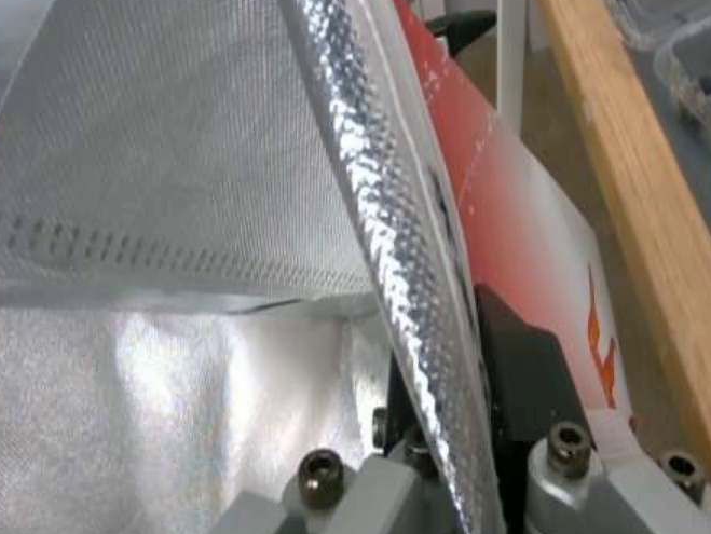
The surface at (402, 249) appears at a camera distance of 3.5 in.
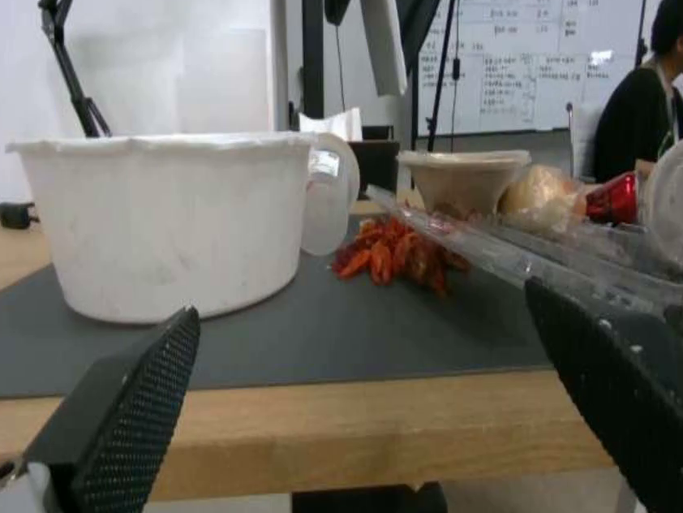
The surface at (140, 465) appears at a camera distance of 3.2 in.
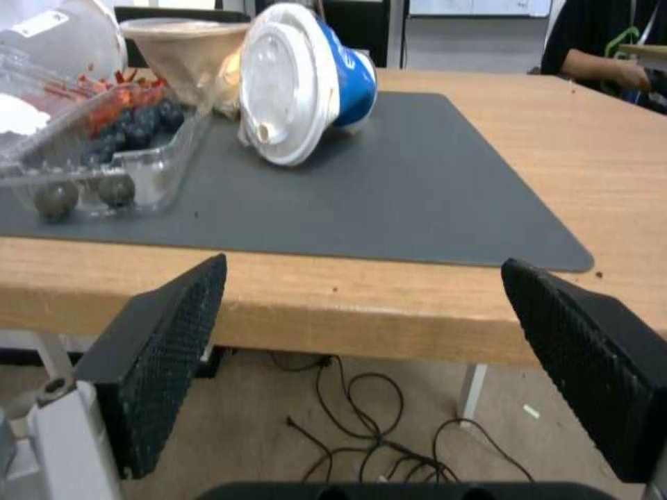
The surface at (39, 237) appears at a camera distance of 7.5 in.
